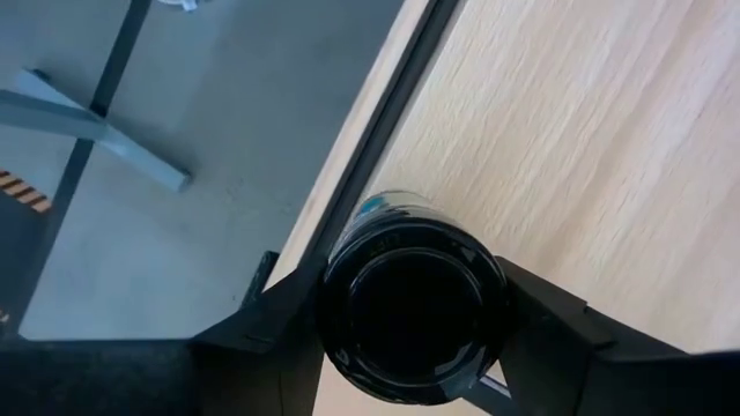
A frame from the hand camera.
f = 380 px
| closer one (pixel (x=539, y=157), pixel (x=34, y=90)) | pixel (x=539, y=157) |
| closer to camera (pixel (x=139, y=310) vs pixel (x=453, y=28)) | pixel (x=453, y=28) |
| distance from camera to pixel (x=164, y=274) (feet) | 4.1 |
